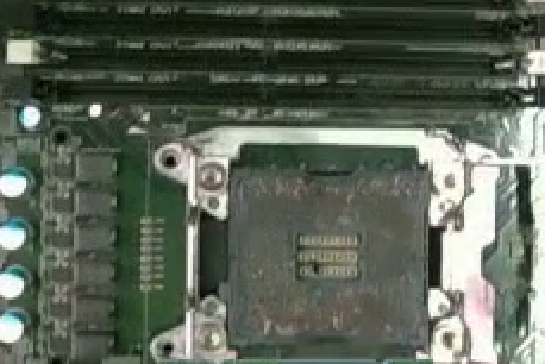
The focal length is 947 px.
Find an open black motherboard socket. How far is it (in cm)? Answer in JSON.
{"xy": [312, 246], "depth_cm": 27.9}
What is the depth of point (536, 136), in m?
0.285
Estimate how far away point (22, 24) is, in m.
0.267
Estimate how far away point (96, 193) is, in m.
0.274
